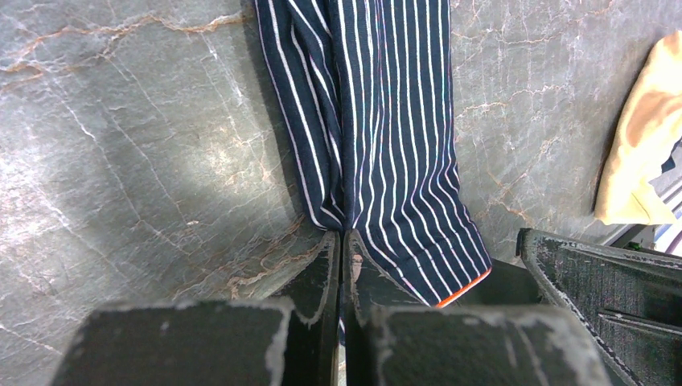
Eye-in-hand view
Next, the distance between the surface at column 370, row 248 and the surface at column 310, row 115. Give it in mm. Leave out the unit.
63

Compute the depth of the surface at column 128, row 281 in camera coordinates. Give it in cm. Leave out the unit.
10.9

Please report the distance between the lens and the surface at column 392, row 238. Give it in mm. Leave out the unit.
159

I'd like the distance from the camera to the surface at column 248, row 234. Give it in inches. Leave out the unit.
5.1

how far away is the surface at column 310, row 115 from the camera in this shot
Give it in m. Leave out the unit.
0.129

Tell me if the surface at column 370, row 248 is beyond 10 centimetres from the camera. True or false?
True

